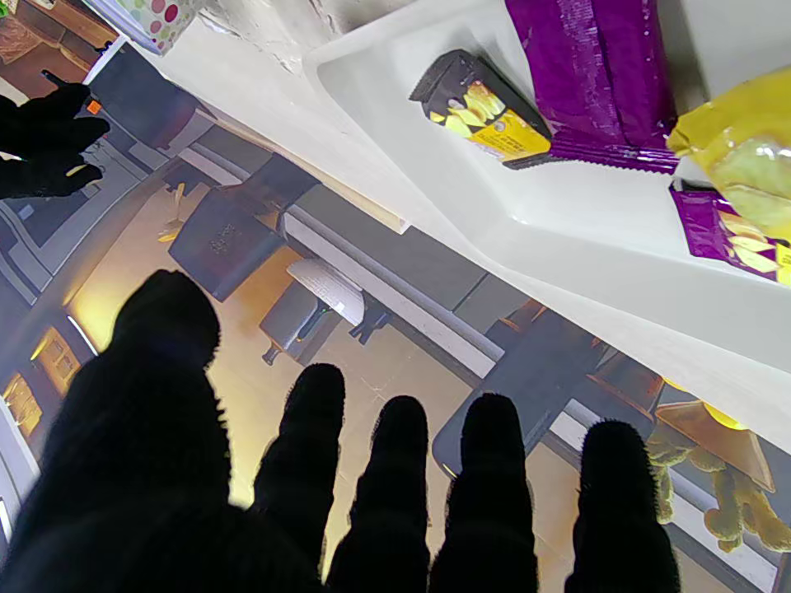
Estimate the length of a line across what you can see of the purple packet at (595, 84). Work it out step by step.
Real size ≈ 4.6 cm
Opposite edges: (537, 95), (665, 72)
Apparent size = √((665 - 537)² + (95 - 72)²) = 130 px
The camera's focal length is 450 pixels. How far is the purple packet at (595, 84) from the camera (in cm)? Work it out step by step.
Depth = focal length · real size / apparent size = 450 · 4.6 / 130 = 15.9 cm
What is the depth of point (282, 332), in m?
0.634
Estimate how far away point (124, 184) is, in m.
0.860
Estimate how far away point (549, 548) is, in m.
0.448
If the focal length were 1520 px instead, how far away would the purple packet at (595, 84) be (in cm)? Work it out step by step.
Depth = focal length · real size / apparent size = 1520 · 4.6 / 130 = 53.8 cm
